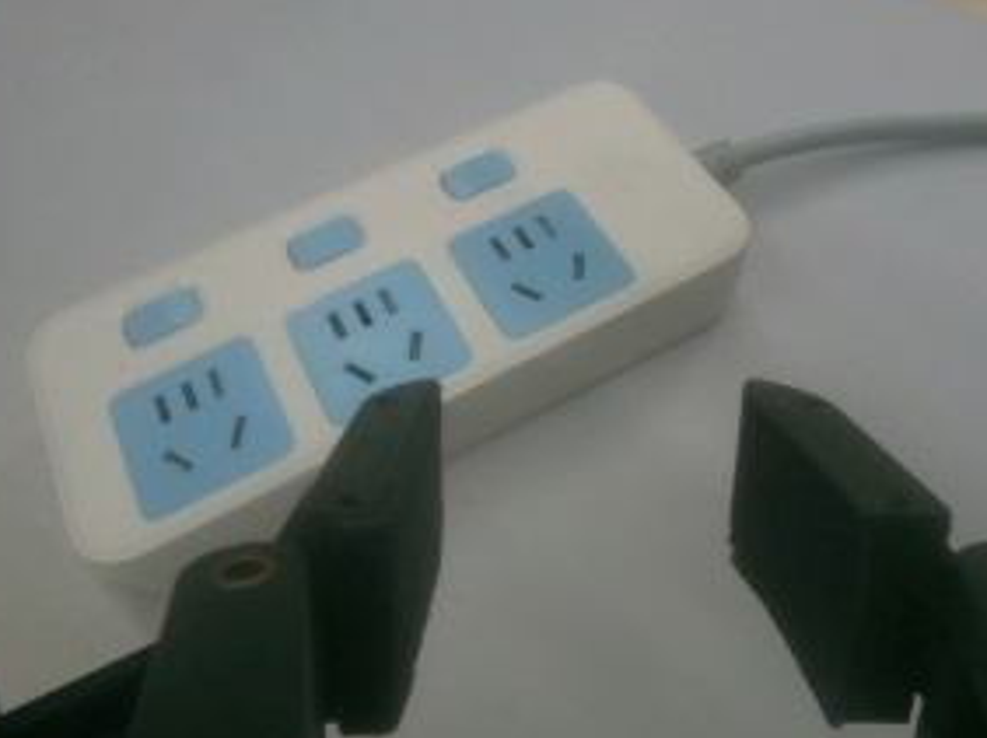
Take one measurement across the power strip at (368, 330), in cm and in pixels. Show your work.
Physical span ≈ 16.3 cm
Edge pixels: (58, 475), (705, 173)
Span in the image = sqrt((705 - 58)^2 + (475 - 173)^2) = 714 px
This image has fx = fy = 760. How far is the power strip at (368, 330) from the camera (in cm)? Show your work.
Depth = focal length * physical span / span in the image = 760 * 16.3 / 714 = 17.4 cm
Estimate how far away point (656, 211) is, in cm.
18.3
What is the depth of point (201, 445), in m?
0.159
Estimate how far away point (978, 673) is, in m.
0.061
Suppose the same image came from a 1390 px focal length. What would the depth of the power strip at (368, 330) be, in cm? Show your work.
Depth = focal length * physical span / span in the image = 1390 * 16.3 / 714 = 31.7 cm
